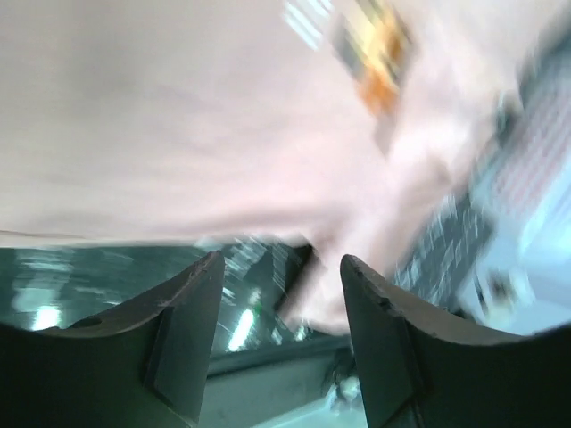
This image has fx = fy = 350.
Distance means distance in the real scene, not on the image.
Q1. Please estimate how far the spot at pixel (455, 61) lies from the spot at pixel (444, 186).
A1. Around 168 mm

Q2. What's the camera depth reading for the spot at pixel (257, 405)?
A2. Around 445 mm

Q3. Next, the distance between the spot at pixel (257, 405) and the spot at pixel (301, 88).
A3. Around 389 mm

